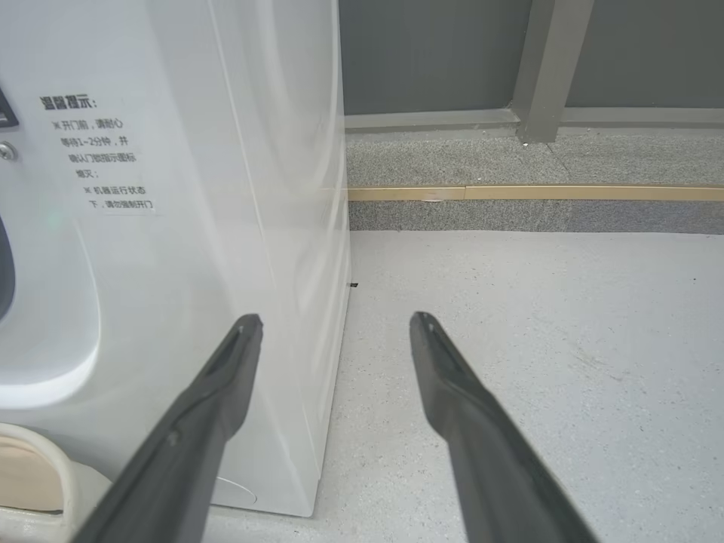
<question>Range to the spot at 60,265?
A. 9.8 cm
B. 4.7 cm
C. 2.2 cm
D. 20.5 cm</question>
<answer>D</answer>
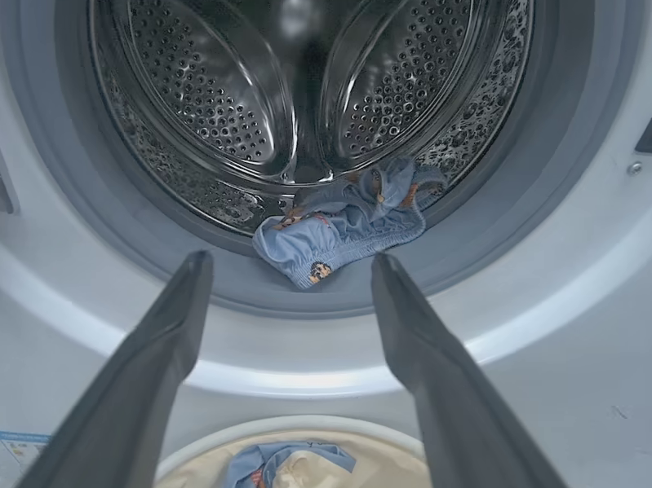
<question>Range to the spot at 527,229?
A. 28.3 cm
B. 10.4 cm
C. 17.2 cm</question>
<answer>A</answer>
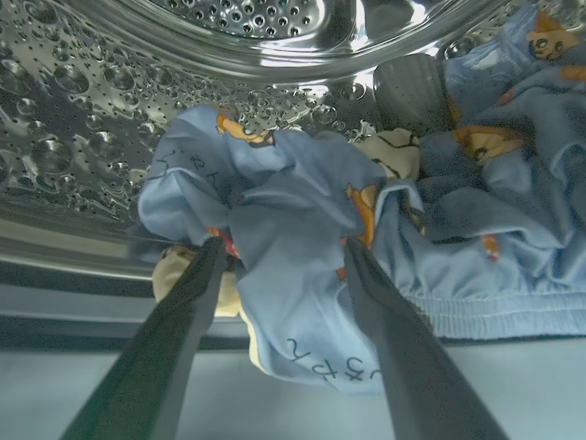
<question>Range to the spot at 5,297?
A. 12.8 cm
B. 7.5 cm</question>
<answer>A</answer>
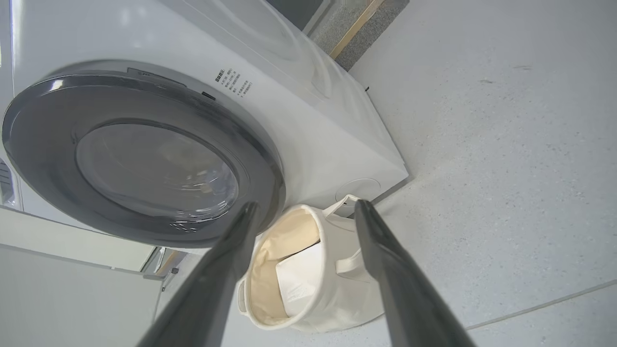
<question>Range to the spot at 336,324?
A. 66.4 cm
B. 46.2 cm
C. 95.4 cm
D. 137.1 cm</question>
<answer>B</answer>
